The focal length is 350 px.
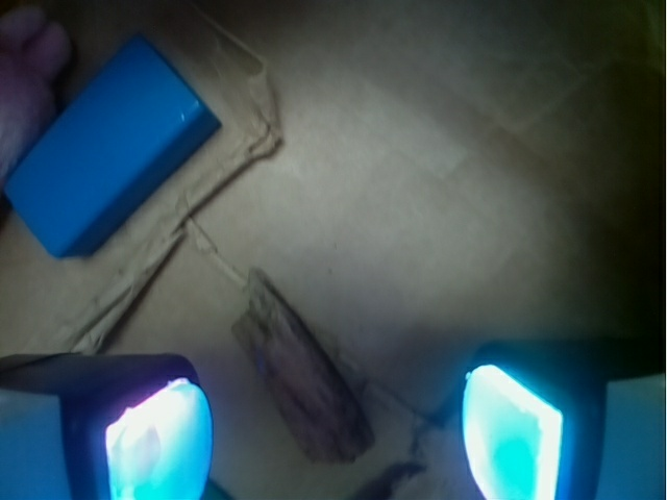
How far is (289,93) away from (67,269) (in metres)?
0.090

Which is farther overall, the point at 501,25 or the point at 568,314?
the point at 568,314

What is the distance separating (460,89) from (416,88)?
1.2cm

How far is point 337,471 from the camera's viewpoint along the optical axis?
114 mm

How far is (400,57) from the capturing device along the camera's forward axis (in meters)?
0.094

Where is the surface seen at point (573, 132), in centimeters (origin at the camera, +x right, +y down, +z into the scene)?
(6.9, -3.3, 8.7)

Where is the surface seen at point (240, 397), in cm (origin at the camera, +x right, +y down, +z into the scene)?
(-2.5, 4.7, 11.3)

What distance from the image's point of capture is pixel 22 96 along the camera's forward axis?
87 mm

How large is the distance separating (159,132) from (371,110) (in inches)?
2.37

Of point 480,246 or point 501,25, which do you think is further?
point 480,246

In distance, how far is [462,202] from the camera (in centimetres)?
10.3

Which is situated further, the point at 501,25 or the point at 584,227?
the point at 584,227

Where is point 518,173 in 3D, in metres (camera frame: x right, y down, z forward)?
(0.059, -0.024, 0.098)

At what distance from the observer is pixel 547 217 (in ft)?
0.328

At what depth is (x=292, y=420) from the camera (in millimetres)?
101

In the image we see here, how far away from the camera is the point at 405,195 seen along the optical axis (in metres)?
0.104

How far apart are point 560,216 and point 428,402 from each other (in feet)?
0.233

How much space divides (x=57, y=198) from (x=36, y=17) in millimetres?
57

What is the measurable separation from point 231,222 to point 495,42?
8.7 cm

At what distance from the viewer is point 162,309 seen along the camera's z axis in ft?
0.361

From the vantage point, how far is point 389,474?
0.371 ft
